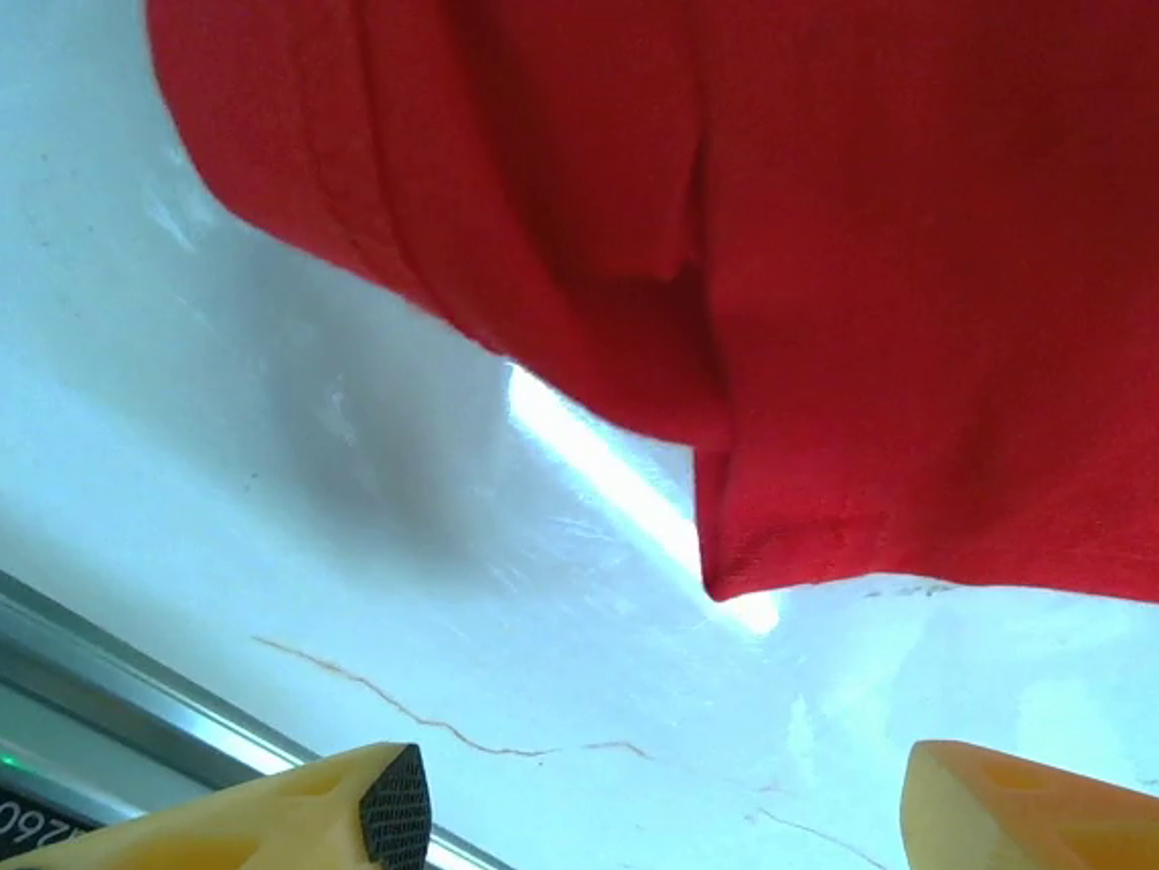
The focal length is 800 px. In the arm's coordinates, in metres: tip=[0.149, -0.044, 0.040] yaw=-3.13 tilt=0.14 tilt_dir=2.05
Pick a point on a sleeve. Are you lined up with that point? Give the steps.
Sleeve: pixel (467, 244)
Going straight down, the gripper lands at: (648, 621)
Gap right in the picture ≈ -0.016 m
Gap up in the picture ≈ 0.058 m
Picture right, in the arm's axes = (cos(yaw), sin(yaw)) = (cos(-3.13), sin(-3.13)) = (-1.000, -0.012)
Picture up, in the arm's axes = (-sin(yaw), cos(yaw)) = (0.012, -1.000)
Move = gap right × picture right + gap up × picture up = -0.016 × (-1.000, -0.012) + 0.058 × (0.012, -1.000) = (0.017, -0.058) m
Goal = tip + move = (0.149, -0.044) + (0.017, -0.058) = (0.166, -0.102) m
Length of the move = √(0.017² + (-0.058)²) = 0.060 m
Lined up (within 0.02 m)? 0.060 ≥ 0.02, so no
